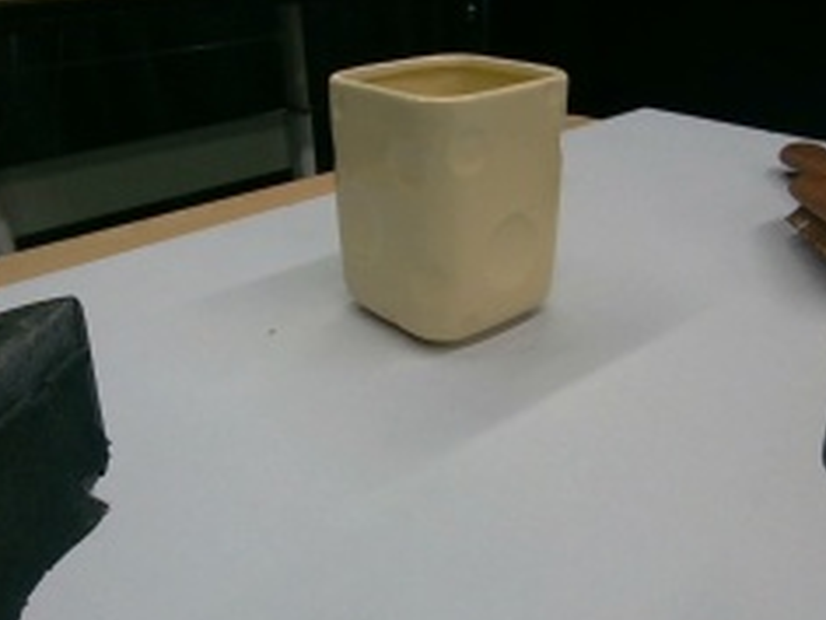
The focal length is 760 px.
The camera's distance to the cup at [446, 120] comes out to 28.5 centimeters.
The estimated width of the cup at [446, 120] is 9.7 centimeters.
